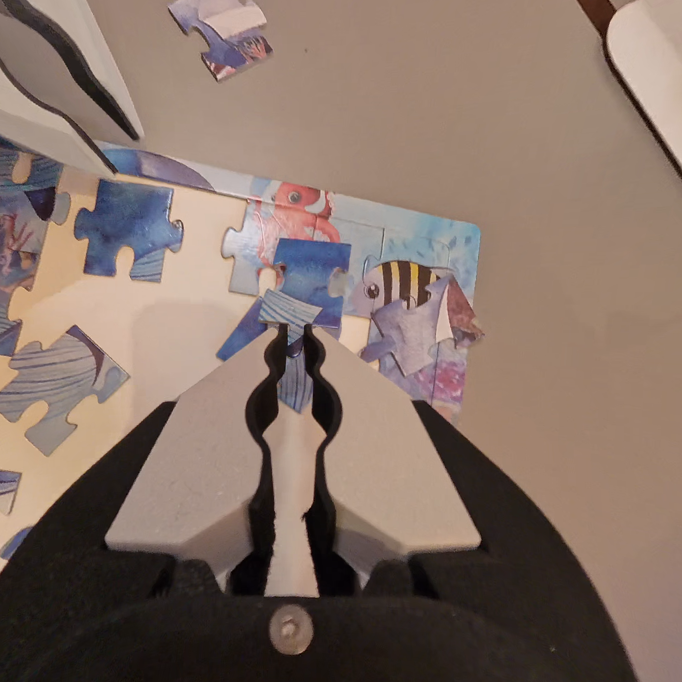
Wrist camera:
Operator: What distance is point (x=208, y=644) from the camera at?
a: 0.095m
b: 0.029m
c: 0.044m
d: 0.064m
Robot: c
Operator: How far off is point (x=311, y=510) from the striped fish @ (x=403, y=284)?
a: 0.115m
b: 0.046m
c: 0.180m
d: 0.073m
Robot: a
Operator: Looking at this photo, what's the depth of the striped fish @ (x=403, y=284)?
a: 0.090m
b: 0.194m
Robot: b
